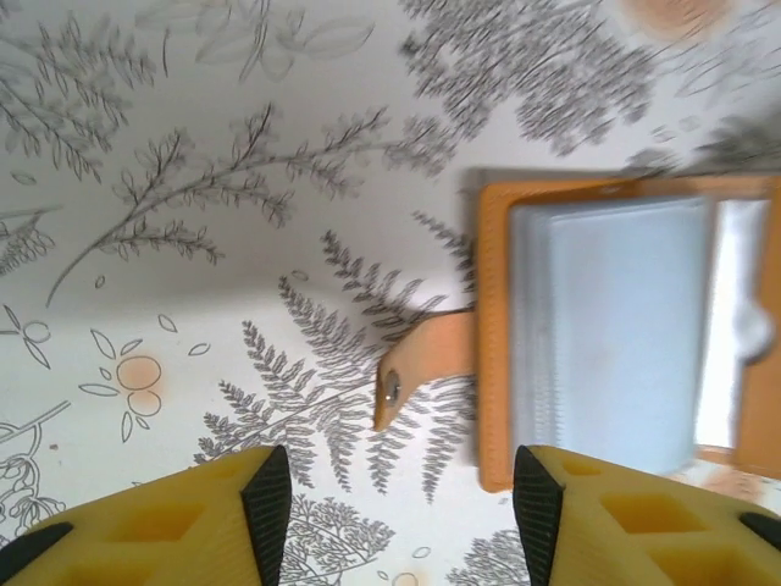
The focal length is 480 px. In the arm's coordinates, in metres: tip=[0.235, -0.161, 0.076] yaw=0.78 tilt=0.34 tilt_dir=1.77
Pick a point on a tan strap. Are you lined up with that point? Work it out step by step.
Tan strap: pixel (437, 348)
Going straight down, the gripper lands at: (364, 364)
Error right in the picture ≈ 0.025 m
Error up in the picture ≈ 0.005 m
Picture right, in the arm's axes = (cos(yaw), sin(yaw)) = (cos(0.78), sin(0.78)) = (0.711, 0.703)
Picture up, in the arm's axes = (-sin(yaw), cos(yaw)) = (-0.703, 0.711)
Move = error right * picture right + error up * picture up = 0.025 * (0.711, 0.703) + 0.005 * (-0.703, 0.711) = (0.014, 0.021) m
New position = tip + move = (0.235, -0.161) + (0.014, 0.021) = (0.249, -0.140) m
Length of the move = sqrt(0.014^2 + 0.021^2) = 0.025 m
Lined up (within 0.02 m)? 0.025 >= 0.02, so no
